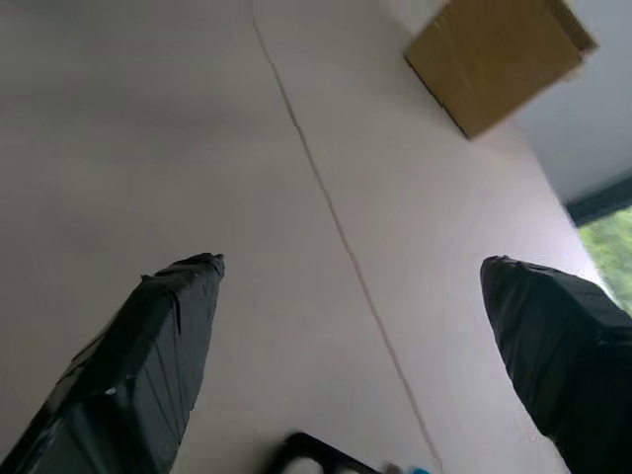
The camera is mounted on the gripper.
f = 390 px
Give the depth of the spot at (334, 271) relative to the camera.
288 millimetres
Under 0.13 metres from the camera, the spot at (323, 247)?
no
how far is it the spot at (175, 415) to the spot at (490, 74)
454 millimetres
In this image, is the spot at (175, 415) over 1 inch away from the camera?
yes
